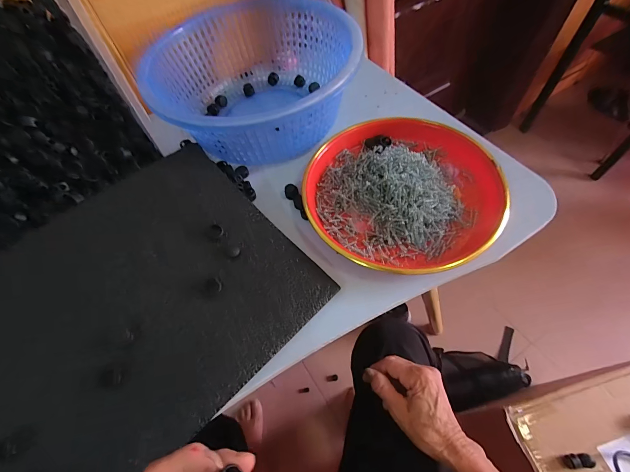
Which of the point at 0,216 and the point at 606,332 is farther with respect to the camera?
the point at 606,332

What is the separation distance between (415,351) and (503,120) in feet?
4.752

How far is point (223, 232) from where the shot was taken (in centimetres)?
32.6

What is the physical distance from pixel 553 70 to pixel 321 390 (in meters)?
1.453

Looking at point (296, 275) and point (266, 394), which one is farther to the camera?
point (266, 394)

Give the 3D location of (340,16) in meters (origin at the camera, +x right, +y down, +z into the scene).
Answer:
(0.034, -0.292, 0.409)

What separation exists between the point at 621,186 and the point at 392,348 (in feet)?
6.602

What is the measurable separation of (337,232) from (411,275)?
92 mm

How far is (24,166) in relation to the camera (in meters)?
0.330

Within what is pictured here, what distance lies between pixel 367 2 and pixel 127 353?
57.4 cm

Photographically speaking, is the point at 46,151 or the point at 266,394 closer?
the point at 46,151

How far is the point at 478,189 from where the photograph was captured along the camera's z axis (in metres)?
0.361

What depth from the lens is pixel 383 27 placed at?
49.8 cm

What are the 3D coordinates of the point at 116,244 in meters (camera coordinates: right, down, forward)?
(-0.199, 0.009, 0.308)

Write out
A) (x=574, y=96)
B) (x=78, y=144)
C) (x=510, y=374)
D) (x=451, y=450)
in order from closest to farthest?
(x=451, y=450)
(x=78, y=144)
(x=510, y=374)
(x=574, y=96)

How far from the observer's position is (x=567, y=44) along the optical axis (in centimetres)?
111.9

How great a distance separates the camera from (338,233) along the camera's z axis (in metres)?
0.343

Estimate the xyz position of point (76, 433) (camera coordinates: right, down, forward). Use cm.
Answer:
(-19.2, 16.0, 24.8)

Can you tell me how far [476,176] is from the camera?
363 mm

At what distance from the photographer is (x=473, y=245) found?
325 mm

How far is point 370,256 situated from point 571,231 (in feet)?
3.924

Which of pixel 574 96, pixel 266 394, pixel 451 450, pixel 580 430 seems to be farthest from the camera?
pixel 574 96

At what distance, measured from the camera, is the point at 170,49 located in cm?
43.2
